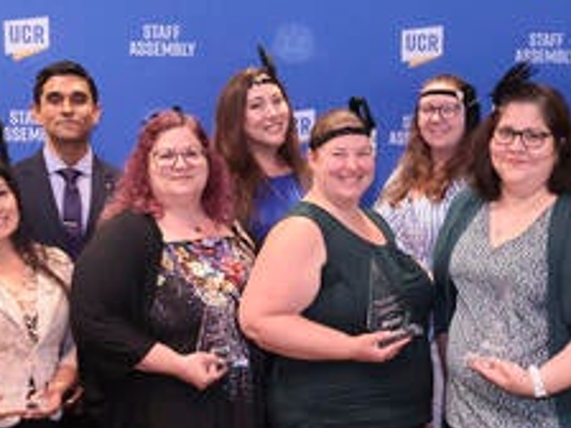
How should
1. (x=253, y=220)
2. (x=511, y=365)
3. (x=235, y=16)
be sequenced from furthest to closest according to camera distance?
(x=235, y=16)
(x=253, y=220)
(x=511, y=365)

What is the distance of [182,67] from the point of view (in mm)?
4022

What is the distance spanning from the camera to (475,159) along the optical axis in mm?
2833

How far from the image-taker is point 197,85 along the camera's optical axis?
4.03 meters

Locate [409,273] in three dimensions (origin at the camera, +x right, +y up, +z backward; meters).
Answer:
(0.32, -0.16, -2.87)

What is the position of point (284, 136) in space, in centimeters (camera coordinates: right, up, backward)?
(0, 24, -347)

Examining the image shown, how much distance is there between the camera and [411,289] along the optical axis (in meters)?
2.84

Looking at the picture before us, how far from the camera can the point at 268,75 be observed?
347 centimetres

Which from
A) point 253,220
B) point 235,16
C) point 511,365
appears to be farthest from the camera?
point 235,16

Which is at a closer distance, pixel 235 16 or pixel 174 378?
pixel 174 378

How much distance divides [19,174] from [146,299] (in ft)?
2.89

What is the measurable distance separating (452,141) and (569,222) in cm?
90

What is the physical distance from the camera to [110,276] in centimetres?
284

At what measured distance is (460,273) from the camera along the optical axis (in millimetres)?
2776

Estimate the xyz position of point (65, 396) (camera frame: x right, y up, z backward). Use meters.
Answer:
(-0.59, -0.49, -3.01)

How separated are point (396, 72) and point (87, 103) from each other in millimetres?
1162

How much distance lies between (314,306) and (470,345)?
15.8 inches

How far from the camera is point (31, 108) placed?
3.89 m

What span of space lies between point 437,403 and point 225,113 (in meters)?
1.14

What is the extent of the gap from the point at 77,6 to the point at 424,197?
1378 mm

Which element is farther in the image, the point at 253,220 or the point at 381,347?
the point at 253,220

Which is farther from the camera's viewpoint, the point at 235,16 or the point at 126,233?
the point at 235,16

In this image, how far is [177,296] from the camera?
287cm
